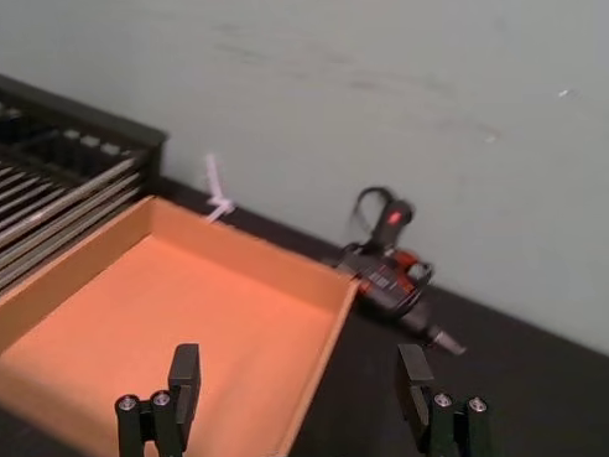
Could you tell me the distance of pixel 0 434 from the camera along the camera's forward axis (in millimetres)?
268

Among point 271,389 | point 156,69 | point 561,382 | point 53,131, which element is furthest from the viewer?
point 156,69

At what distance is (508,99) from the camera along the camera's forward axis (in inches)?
15.91

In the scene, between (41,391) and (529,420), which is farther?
(529,420)

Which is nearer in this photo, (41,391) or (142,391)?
(41,391)

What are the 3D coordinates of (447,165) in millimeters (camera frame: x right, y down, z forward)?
(129, -57, 444)

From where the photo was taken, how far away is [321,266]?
1.333 feet

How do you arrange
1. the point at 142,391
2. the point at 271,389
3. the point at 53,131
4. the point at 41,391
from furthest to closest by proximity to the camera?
the point at 53,131 > the point at 271,389 > the point at 142,391 > the point at 41,391

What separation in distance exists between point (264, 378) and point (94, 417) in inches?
4.88

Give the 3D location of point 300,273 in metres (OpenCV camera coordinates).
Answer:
(-0.004, 0.037, 0.411)

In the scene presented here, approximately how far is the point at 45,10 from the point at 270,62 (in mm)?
281

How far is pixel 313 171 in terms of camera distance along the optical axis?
0.49 meters

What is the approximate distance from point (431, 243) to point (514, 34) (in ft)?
0.66

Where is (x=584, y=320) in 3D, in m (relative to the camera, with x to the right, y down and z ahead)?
(0.264, 0.086, 0.471)

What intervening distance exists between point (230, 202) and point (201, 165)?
0.172 ft

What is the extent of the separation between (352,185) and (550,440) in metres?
0.26

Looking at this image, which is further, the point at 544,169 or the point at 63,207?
the point at 544,169

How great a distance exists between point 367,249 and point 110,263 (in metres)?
0.22

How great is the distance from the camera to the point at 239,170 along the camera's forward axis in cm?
51.8

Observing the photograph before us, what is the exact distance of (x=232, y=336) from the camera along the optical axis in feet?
1.21

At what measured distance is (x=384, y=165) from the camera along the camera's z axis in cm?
46.2

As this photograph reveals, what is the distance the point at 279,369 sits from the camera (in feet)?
1.16

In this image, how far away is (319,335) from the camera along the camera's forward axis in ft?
1.29
